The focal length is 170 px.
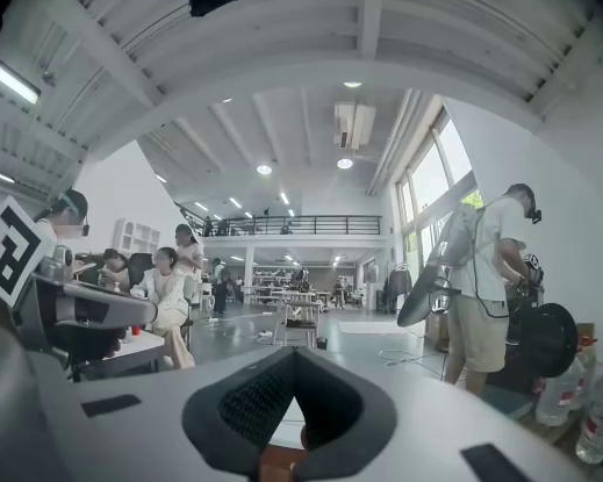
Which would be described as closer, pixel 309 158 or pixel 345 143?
pixel 345 143

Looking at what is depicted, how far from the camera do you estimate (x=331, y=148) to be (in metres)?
5.616

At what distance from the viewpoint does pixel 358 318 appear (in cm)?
394.3

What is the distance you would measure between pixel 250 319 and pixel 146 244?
2.841 meters

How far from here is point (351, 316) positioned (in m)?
4.256

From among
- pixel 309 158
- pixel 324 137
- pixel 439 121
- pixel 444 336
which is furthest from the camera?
pixel 309 158

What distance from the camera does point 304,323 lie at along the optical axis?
1.786 m

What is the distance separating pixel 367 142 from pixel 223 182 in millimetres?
5654

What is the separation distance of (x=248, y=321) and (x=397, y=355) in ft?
9.408

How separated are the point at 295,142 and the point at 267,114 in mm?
1339

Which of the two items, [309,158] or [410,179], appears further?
[309,158]

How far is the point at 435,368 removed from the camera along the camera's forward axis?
4.323ft

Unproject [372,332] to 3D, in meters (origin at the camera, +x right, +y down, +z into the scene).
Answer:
(1.269, 1.601, 2.756)

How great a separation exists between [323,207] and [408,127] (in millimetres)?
3732

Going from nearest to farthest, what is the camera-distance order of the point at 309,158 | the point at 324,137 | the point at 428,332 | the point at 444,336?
1. the point at 444,336
2. the point at 428,332
3. the point at 324,137
4. the point at 309,158

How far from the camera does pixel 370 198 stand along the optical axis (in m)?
6.268

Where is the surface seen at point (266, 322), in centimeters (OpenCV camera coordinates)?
(-73.9, 170.1, 344.0)

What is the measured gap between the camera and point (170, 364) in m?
1.043

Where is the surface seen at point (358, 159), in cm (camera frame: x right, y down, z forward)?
(187.2, -273.1, 559.6)

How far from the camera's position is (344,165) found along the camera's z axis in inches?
209.96

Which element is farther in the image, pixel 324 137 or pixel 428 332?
pixel 324 137

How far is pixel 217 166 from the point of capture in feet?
20.927

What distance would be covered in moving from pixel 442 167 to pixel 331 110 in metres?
3.152
